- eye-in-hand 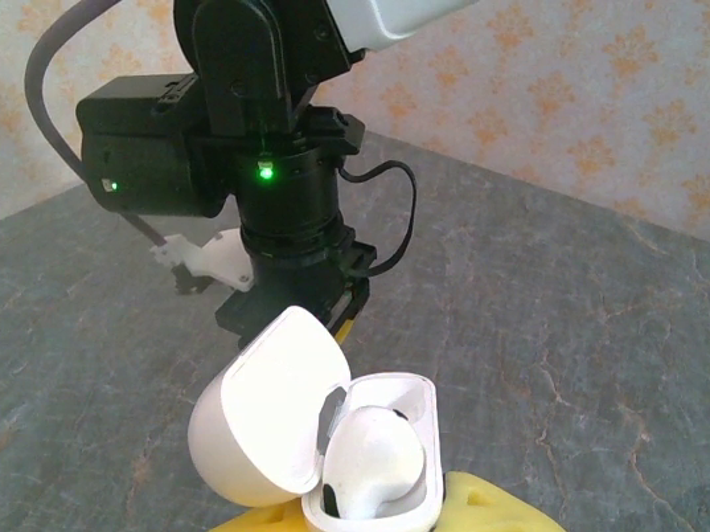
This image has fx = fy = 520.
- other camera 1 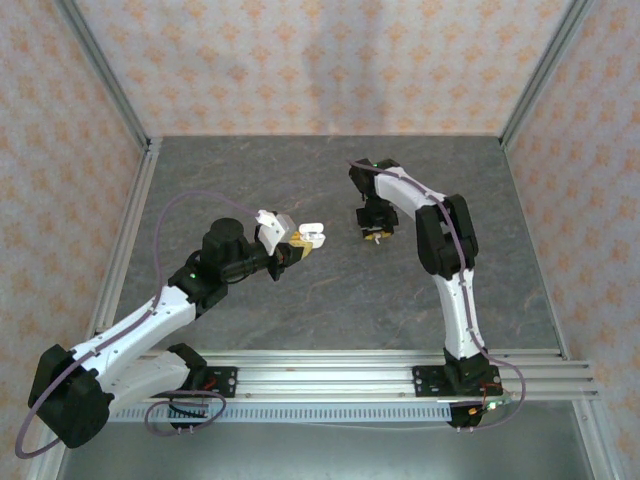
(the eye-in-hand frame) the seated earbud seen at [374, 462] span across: 0.015 m
